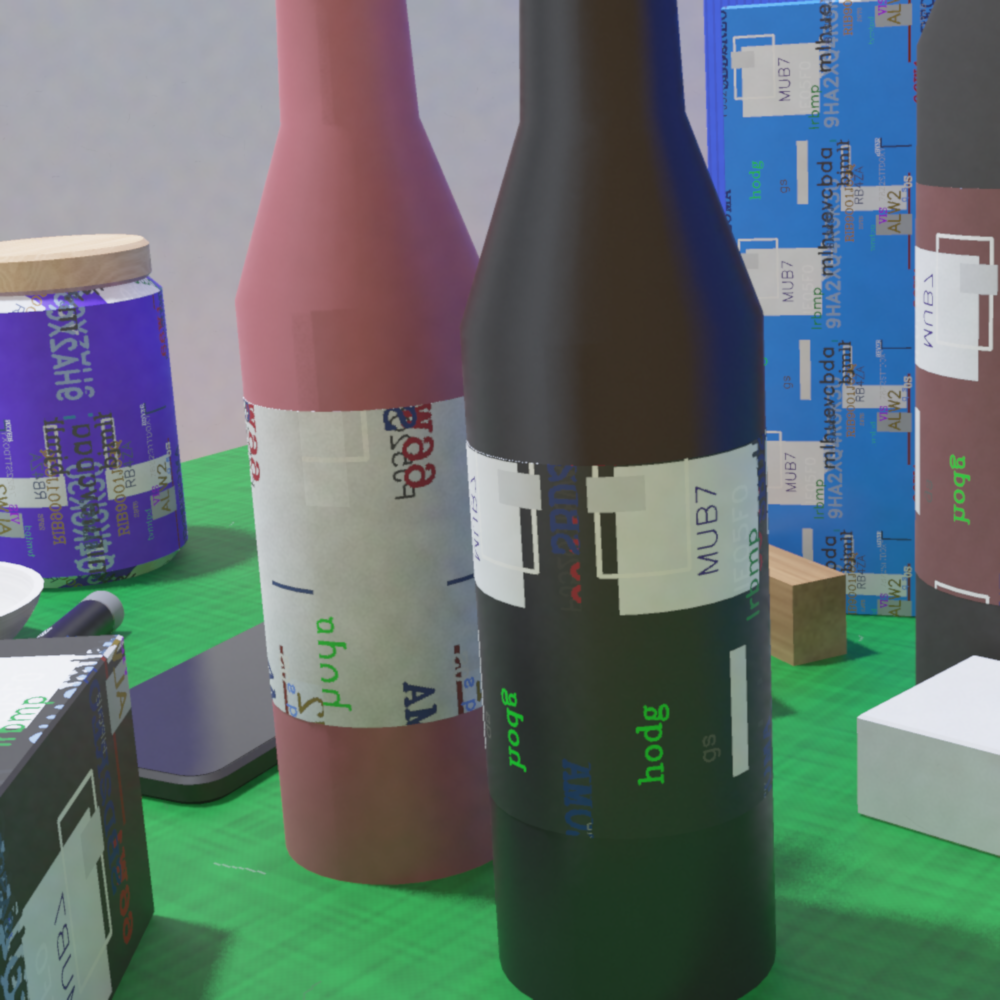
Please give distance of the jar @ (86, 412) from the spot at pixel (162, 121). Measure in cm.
The Euclidean distance from the jar @ (86, 412) to the spot at pixel (162, 121) measures 51.5 centimetres.
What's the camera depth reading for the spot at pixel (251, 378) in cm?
The distance from the camera to the spot at pixel (251, 378) is 40.2 centimetres.
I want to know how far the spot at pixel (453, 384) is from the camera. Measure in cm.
The z-distance from the camera to the spot at pixel (453, 384) is 39.6 centimetres.
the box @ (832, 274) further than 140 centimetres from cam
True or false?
False.
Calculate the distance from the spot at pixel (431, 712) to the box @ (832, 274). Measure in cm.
Measured in 3D, the distance from the spot at pixel (431, 712) to the box @ (832, 274) is 23.4 centimetres.
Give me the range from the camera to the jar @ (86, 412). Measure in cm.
The jar @ (86, 412) has a depth from the camera of 65.9 centimetres.
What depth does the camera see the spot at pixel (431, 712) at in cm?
In this image, the depth of the spot at pixel (431, 712) is roughly 40.8 centimetres.
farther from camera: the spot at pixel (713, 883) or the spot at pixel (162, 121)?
Measured from the camera, the farther of the spot at pixel (713, 883) and the spot at pixel (162, 121) is the spot at pixel (162, 121).
